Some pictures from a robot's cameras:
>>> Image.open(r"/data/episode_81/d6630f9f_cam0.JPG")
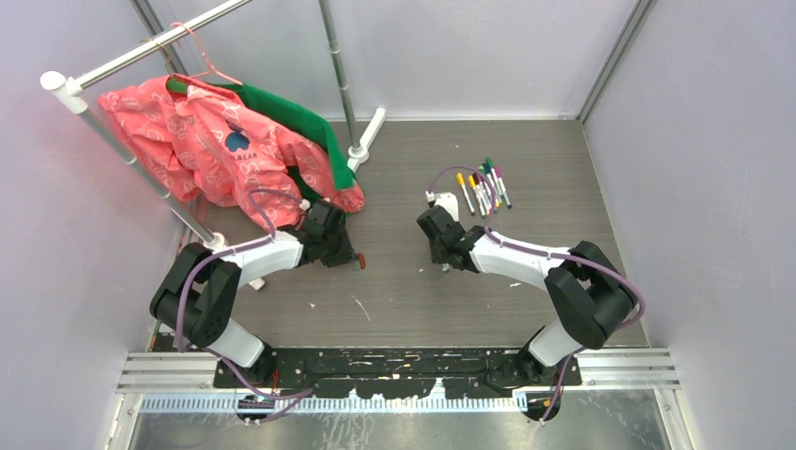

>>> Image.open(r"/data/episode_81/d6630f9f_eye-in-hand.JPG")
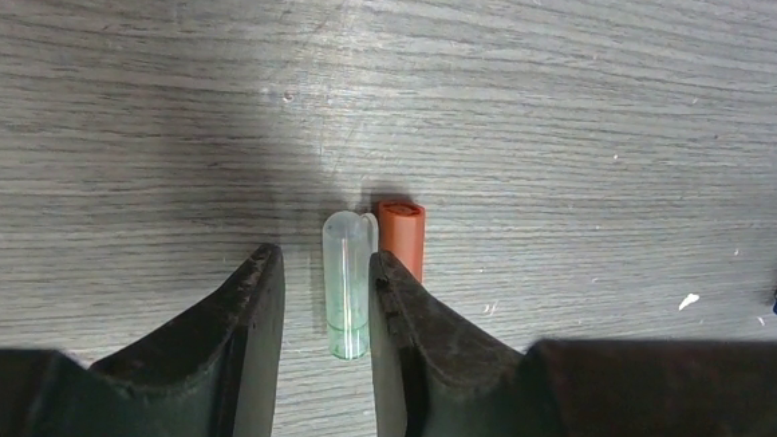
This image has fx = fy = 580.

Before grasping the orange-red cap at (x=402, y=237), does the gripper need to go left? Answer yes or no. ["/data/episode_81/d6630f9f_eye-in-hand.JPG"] no
